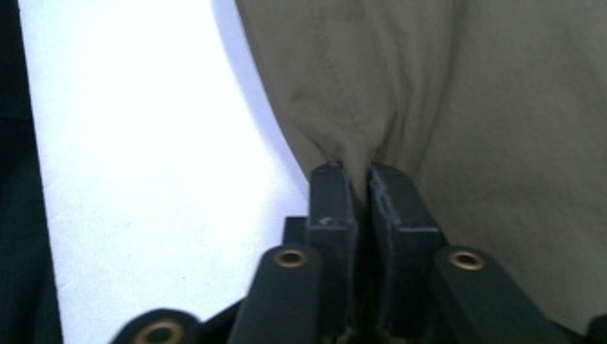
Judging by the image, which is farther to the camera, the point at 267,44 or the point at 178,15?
the point at 178,15

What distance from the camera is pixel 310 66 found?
0.363 feet

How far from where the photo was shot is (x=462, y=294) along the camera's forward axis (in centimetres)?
6.0

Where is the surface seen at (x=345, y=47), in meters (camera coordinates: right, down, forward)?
(0.012, -0.035, 0.112)

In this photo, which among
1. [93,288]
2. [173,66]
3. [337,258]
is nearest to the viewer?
[337,258]

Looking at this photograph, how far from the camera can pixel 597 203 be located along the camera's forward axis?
0.108 meters

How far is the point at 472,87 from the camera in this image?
123 mm

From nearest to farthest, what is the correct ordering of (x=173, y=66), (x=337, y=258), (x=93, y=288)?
(x=337, y=258)
(x=93, y=288)
(x=173, y=66)

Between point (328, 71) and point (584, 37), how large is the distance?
0.284 feet

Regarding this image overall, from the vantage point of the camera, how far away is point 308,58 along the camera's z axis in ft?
0.365

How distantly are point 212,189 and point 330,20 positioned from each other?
0.061 m

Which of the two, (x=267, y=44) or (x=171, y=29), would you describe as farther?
(x=171, y=29)

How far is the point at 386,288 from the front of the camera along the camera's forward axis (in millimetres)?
76

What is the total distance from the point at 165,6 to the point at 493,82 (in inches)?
4.53

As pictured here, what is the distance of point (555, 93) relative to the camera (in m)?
0.121

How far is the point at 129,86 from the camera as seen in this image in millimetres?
130

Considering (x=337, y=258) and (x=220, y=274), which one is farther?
(x=220, y=274)

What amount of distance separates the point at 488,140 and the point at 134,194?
10.9 cm

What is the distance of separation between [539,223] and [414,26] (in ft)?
0.223

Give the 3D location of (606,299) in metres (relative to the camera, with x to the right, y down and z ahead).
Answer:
(0.078, 0.033, 0.099)

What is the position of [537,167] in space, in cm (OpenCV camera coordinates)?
(7.0, -0.1, 11.5)

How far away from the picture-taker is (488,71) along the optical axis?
4.86 inches
